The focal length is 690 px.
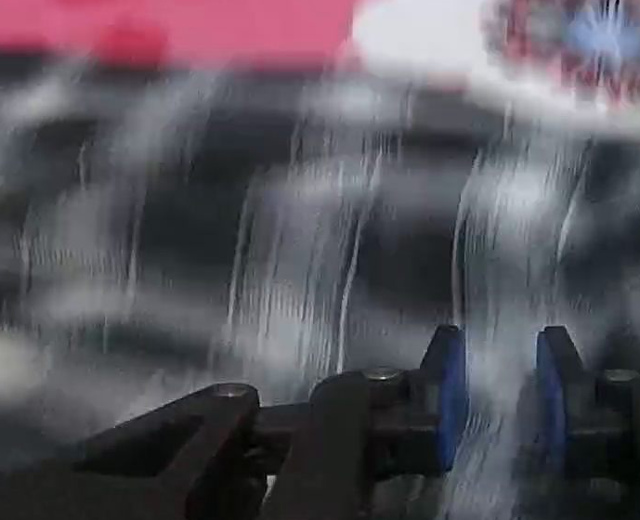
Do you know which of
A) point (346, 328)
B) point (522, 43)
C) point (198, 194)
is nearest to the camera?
point (346, 328)

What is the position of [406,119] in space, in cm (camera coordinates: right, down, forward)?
(2.5, -4.2, 20.1)

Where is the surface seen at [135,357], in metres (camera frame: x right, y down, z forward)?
(-0.046, 0.024, 0.167)

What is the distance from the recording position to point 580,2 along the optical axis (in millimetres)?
345

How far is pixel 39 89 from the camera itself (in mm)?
250

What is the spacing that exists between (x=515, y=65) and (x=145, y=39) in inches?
7.13

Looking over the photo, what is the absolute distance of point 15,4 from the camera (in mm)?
357

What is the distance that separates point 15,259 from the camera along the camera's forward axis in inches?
7.57

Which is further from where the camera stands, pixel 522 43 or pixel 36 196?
pixel 522 43

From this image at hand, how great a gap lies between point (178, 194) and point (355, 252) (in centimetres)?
5.5

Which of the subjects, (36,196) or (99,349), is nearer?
(99,349)

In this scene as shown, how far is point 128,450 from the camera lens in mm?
78

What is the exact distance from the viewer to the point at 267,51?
1.041 ft

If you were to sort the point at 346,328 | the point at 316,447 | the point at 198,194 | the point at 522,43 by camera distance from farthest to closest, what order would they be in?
the point at 522,43, the point at 198,194, the point at 346,328, the point at 316,447

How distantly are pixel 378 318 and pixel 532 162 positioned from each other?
0.063 m

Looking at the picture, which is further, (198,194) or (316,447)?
(198,194)

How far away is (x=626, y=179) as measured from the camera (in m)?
0.166

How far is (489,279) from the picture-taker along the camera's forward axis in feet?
0.538

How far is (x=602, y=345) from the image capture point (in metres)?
0.146

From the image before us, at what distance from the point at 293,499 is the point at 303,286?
0.105 metres

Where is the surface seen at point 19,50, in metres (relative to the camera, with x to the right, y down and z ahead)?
(-0.135, -0.084, 0.273)

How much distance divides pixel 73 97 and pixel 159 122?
0.159 ft

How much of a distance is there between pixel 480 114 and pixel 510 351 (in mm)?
83
